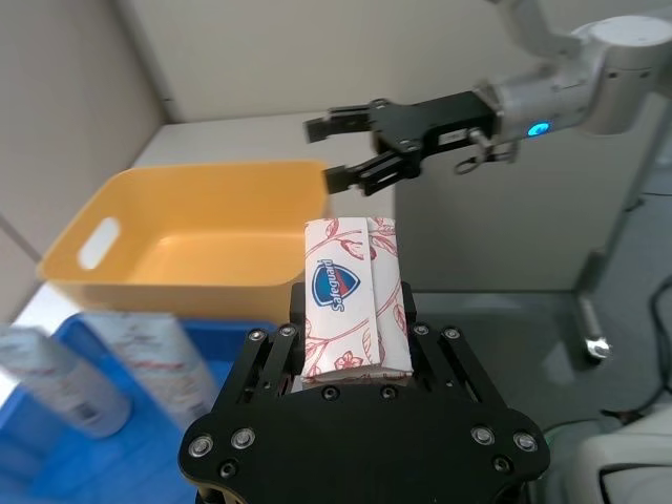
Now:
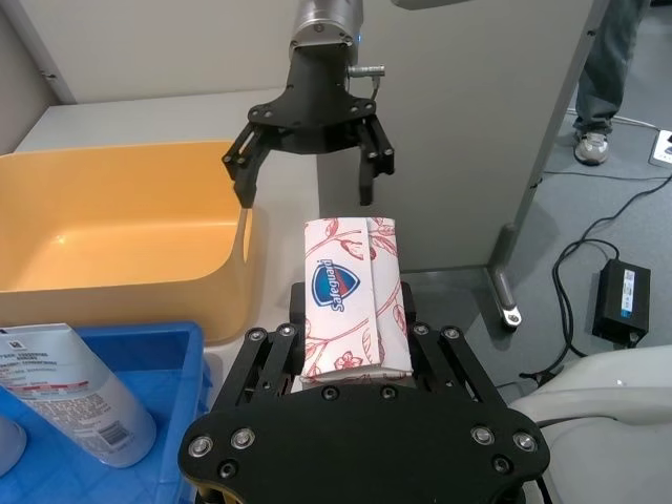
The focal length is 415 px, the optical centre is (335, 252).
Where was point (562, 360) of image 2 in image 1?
[654, 402]
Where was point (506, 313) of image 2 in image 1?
[590, 343]
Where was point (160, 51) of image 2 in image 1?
[257, 76]
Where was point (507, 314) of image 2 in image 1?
[591, 344]
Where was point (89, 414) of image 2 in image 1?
[182, 392]
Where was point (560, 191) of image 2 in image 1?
[665, 215]
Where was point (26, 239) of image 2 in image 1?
[139, 241]
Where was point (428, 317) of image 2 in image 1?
[503, 340]
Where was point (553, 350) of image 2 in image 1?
[644, 388]
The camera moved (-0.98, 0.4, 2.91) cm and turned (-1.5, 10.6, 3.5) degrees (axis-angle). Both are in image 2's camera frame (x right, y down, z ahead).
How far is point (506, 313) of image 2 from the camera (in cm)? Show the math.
Match in image 1: (590, 343)
Lens distortion: small
Corrected for the turn = (590, 343) rotated by (1.5, -10.6, -3.5) degrees = (497, 312)
Disparity in x = 497 − 506 = -9 px, too small to triangulate
Depth by eye ≈ 121.2 cm
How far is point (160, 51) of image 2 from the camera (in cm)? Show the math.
Match in image 1: (257, 76)
Lens distortion: small
Corrected for the turn = (257, 76) rotated by (1.5, -10.6, -3.5) degrees = (160, 60)
Disparity in y = 60 − 51 = 9 px, too small to triangulate
Depth by eye ≈ 72.7 cm
